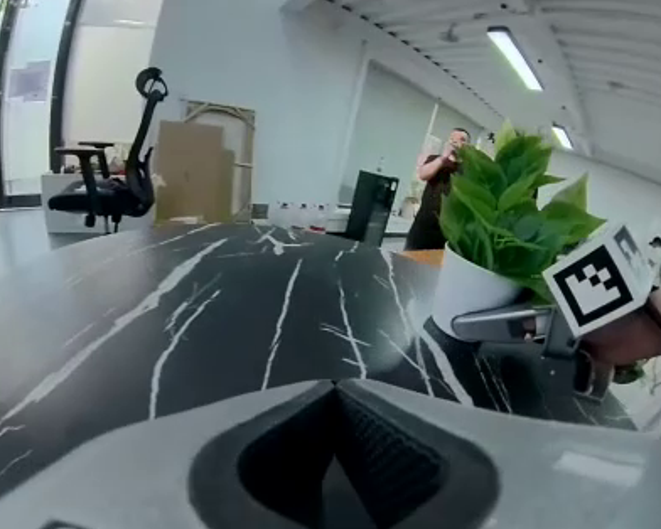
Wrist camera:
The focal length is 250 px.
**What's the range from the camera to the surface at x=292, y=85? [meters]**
Around 2.52 m.

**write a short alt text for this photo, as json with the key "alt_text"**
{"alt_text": "wide-angle view over a dark marbled table with a leafy potted plant, an office chair and a person standing in the background"}

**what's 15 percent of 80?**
15 percent of 80 is 12.

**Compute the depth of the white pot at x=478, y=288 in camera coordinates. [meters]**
Around 0.25 m.

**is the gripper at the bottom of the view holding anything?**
no, it looks empty

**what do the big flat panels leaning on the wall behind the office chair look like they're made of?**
brown cardboard or thin wood

